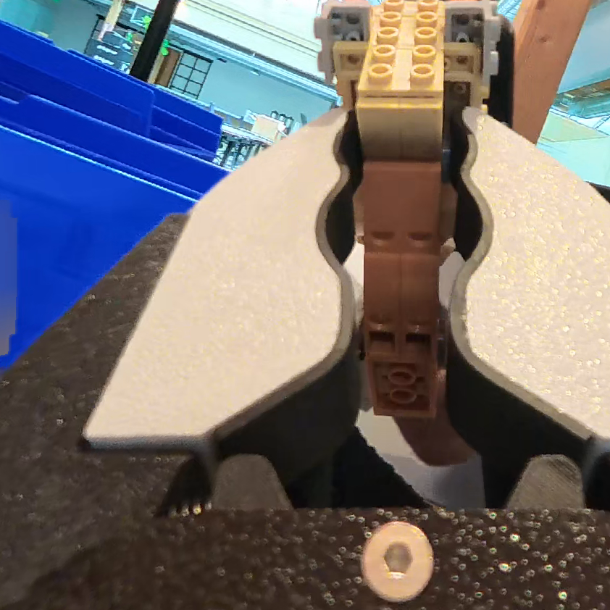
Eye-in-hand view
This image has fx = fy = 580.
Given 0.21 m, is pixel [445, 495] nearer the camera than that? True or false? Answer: False
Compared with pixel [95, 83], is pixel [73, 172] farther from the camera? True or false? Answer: False
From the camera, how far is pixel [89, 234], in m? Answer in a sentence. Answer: The scene depth at pixel [89, 234] is 0.273 m.
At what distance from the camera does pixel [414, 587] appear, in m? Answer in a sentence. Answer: Judging by eye, pixel [414, 587] is 0.055 m from the camera.
